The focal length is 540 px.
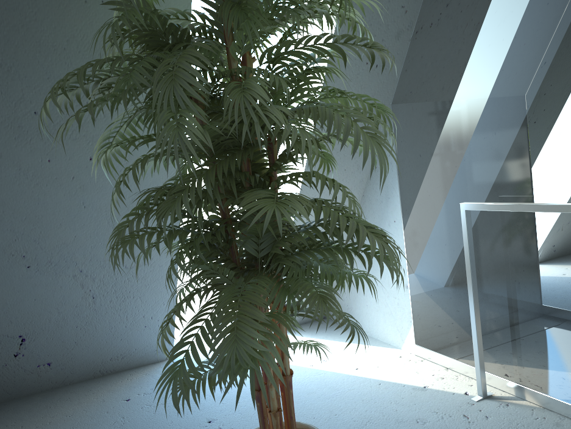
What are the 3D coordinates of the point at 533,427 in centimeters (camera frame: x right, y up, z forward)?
(95, -82, 206)

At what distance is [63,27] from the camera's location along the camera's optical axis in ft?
6.37

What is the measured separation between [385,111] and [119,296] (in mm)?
1860

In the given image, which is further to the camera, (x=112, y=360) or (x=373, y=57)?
(x=112, y=360)

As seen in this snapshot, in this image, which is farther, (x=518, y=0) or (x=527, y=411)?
(x=527, y=411)

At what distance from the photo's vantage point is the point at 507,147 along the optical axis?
2.18 metres

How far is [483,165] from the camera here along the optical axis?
7.59ft

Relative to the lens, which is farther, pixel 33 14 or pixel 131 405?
pixel 131 405

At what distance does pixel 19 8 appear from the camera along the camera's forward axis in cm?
185

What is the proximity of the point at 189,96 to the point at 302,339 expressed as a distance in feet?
7.71

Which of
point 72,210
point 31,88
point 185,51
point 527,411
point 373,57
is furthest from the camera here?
point 72,210

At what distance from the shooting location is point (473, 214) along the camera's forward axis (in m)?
2.41

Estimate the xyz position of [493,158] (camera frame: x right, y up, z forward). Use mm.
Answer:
(875, 234, 2259)

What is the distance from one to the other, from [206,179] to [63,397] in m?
2.16

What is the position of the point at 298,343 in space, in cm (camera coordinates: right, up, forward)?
(5, -45, 191)

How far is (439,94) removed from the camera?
98.3 inches

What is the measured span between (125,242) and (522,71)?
5.28 feet

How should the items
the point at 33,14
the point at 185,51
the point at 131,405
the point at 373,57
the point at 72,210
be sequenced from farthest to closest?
the point at 131,405
the point at 72,210
the point at 33,14
the point at 373,57
the point at 185,51

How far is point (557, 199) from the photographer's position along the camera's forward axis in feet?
6.59

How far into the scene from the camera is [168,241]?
141 centimetres

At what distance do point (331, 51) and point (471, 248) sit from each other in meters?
1.07

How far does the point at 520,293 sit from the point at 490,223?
1.04 ft

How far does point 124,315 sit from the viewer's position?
300cm
